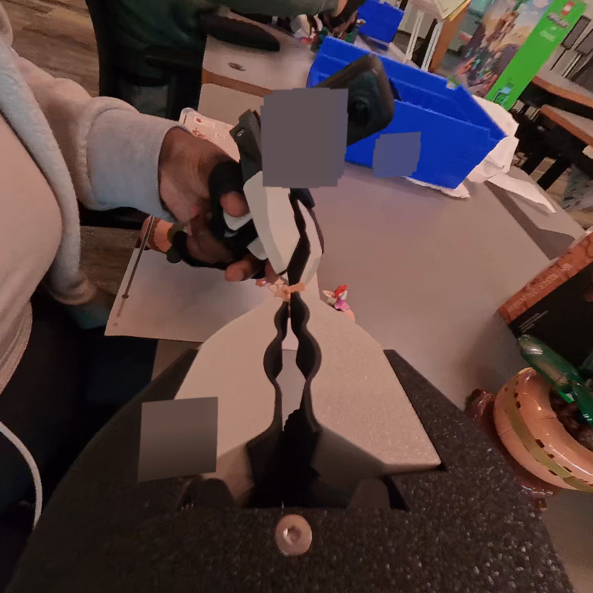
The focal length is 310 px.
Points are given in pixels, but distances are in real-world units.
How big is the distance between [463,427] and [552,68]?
6510 mm

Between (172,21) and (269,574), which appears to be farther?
(172,21)

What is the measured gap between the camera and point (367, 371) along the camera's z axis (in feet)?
0.278

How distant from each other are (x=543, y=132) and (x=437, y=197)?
2346mm

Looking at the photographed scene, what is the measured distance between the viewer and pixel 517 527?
0.165 ft

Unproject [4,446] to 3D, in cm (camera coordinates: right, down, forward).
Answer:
(-20.4, 10.6, 20.5)

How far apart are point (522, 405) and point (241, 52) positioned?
841 millimetres

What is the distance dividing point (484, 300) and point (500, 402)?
0.202m

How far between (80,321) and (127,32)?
746mm

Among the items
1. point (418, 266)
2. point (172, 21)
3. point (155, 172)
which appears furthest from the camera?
point (172, 21)

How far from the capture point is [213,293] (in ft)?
0.900

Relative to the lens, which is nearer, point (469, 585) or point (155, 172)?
point (469, 585)

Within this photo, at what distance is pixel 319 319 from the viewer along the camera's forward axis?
107 mm

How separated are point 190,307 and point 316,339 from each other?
187 mm

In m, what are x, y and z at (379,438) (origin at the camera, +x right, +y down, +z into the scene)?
(0.019, 0.032, 0.066)

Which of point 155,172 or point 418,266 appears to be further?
point 418,266

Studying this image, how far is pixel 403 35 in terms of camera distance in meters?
4.806

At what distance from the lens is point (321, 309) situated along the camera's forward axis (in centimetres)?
11.3

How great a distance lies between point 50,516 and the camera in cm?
5.1

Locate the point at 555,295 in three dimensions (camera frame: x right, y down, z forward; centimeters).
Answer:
(26.6, 0.2, 31.7)

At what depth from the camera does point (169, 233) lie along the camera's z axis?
0.993 ft

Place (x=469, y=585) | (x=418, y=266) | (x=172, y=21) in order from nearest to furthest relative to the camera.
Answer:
(x=469, y=585), (x=418, y=266), (x=172, y=21)

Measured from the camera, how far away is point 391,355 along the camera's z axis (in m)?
0.091
